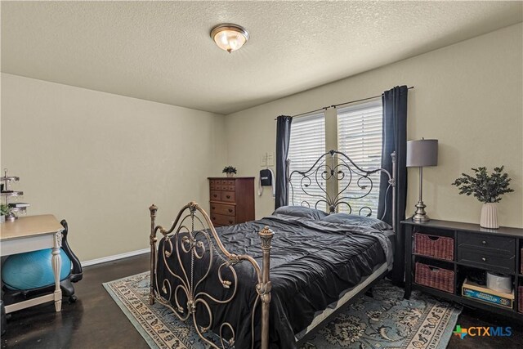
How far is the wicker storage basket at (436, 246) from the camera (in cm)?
249.8
